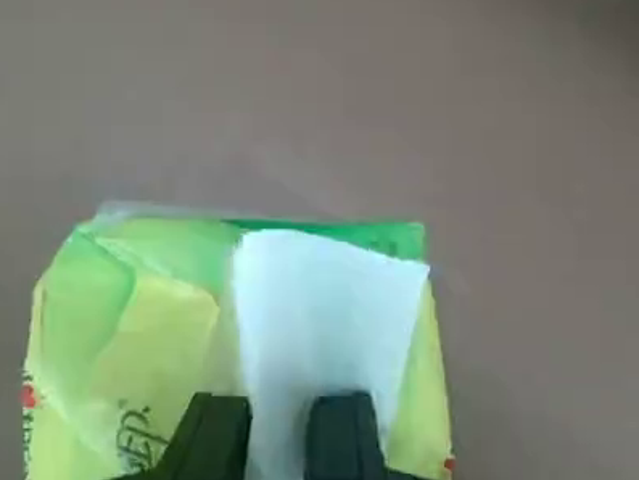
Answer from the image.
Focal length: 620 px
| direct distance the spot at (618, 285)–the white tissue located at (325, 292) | 0.121 metres. |
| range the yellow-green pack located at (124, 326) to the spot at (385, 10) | 0.149 metres. |
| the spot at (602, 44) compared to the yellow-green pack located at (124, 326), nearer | The yellow-green pack located at (124, 326). |
